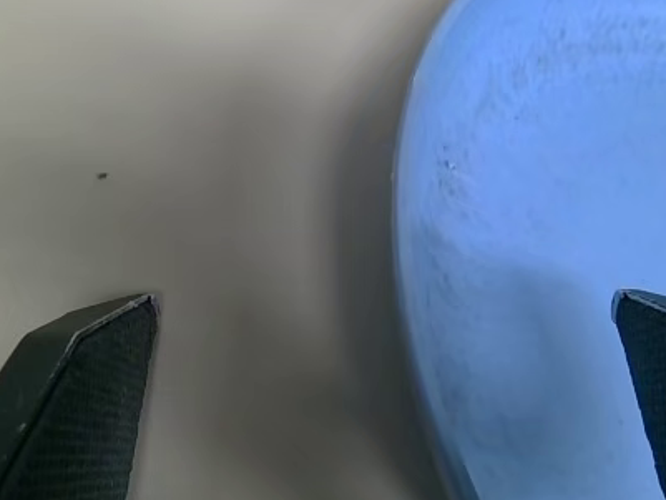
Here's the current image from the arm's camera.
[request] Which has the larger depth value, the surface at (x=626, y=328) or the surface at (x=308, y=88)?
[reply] the surface at (x=308, y=88)
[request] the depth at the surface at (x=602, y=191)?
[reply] 0.144 metres
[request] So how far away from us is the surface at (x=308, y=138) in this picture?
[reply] 0.131 metres
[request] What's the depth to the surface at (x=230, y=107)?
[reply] 0.128 metres
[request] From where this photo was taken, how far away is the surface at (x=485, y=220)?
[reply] 0.126 metres
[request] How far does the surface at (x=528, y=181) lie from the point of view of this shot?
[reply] 0.135 metres
